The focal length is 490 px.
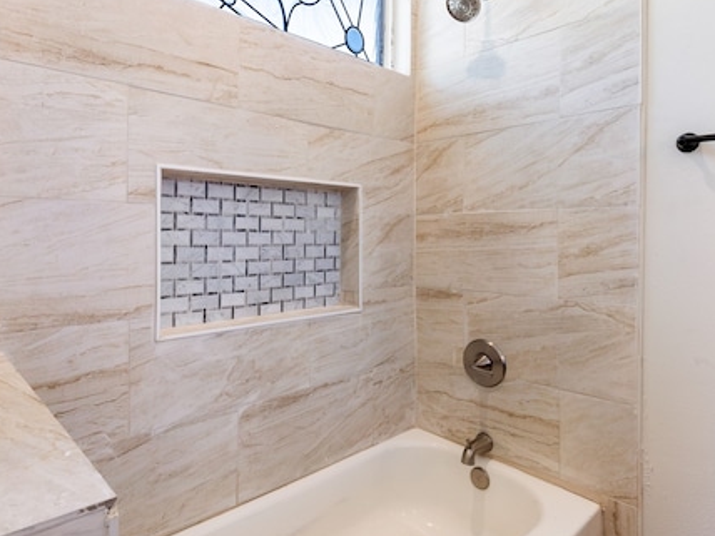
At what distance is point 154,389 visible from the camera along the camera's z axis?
1.26m

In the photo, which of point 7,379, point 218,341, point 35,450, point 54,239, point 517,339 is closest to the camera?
point 35,450

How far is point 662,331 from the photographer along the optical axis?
1.39m

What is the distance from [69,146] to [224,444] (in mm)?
895

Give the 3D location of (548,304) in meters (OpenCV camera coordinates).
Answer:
(0.61, 0.11, 1.59)

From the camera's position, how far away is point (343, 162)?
1649 mm

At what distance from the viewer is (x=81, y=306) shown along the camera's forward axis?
1124mm

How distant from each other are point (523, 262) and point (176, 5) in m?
1.29

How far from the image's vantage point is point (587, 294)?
1503 millimetres

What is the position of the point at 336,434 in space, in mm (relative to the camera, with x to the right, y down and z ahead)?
(-75, 571, 1706)

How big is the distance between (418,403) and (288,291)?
2.44ft

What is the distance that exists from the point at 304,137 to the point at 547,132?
773 mm

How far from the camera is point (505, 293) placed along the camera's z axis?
168cm

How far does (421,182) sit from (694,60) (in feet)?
2.95

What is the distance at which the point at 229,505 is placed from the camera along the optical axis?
1437mm

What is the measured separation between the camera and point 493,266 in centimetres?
170

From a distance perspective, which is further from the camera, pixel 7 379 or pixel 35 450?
pixel 7 379

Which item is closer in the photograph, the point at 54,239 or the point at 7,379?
the point at 7,379

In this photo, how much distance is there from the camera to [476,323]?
1.76 meters

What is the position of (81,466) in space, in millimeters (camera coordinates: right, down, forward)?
(-325, 232, 573)

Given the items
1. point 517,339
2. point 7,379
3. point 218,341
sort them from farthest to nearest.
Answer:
point 517,339, point 218,341, point 7,379

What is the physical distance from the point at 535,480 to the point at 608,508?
0.22 metres
